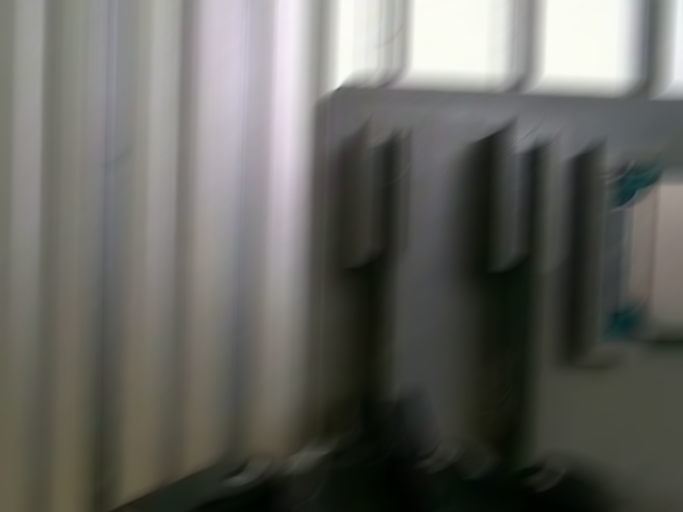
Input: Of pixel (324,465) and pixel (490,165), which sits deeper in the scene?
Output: pixel (490,165)
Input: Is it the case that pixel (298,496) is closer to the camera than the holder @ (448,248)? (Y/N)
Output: Y
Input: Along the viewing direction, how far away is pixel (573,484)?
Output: 10.2 centimeters
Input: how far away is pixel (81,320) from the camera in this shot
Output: 18.3 centimeters
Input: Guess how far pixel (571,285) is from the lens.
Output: 17.9 centimeters
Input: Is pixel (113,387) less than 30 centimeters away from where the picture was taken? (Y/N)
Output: Y
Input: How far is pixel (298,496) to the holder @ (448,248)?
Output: 9.2 centimeters
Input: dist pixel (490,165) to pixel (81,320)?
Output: 12.6 centimeters
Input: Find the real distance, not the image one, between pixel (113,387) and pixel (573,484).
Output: 13.5 centimeters
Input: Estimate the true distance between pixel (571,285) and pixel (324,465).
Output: 10.1 centimeters
